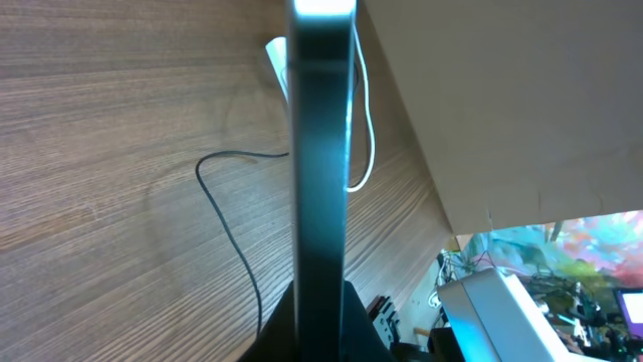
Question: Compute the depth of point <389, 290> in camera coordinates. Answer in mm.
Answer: 664 millimetres, roughly.

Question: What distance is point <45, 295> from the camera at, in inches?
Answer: Estimated at 11.9 inches.

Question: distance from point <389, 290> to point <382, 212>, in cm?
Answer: roughly 16.0 centimetres

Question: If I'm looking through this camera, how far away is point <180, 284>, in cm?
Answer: It's 38.7 centimetres away.

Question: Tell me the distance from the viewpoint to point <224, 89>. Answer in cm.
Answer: Close to 49.1 centimetres.

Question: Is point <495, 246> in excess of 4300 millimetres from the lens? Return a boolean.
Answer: false

